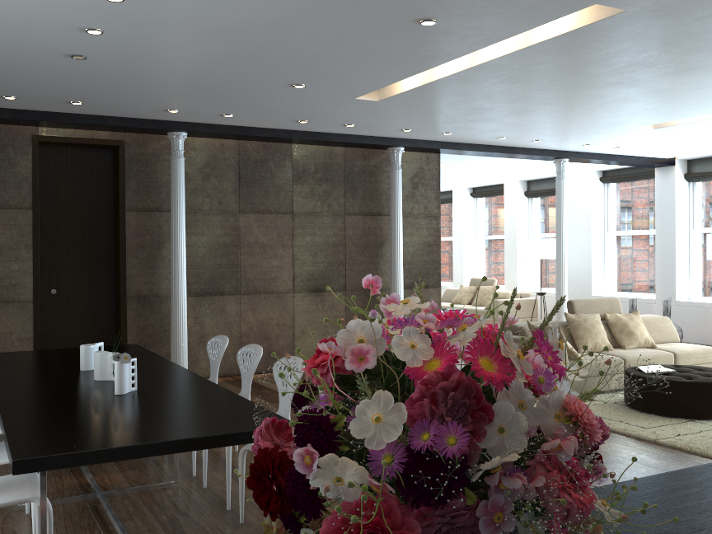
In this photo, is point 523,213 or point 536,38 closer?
point 536,38

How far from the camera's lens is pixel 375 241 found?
988 centimetres

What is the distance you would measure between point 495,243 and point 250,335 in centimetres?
891

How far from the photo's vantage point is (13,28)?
4.70 m

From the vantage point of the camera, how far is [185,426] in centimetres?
330

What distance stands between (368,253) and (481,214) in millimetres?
7824

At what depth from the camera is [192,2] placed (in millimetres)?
4259

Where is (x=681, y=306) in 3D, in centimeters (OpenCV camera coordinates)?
(530, 65, 1209)

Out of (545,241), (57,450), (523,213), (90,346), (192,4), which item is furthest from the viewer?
(523,213)

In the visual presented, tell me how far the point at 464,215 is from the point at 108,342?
34.3 feet

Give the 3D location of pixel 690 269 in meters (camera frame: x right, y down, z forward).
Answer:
(5.55, 0.03, 12.29)

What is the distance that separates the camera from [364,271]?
980 centimetres

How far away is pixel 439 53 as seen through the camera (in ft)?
17.9

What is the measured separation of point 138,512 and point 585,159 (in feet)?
29.4

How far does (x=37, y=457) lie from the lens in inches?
111

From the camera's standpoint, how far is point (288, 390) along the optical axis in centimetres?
465

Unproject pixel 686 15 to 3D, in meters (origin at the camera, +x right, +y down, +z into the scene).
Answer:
(2.09, -1.59, 4.66)

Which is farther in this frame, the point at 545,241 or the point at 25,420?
the point at 545,241

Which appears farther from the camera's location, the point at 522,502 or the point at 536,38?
the point at 536,38

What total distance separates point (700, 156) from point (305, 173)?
6.61 m

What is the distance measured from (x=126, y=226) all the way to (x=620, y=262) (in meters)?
9.17

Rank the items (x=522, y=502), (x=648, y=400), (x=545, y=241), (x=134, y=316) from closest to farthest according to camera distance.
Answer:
(x=522, y=502), (x=648, y=400), (x=134, y=316), (x=545, y=241)

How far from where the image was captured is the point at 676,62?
5832 millimetres
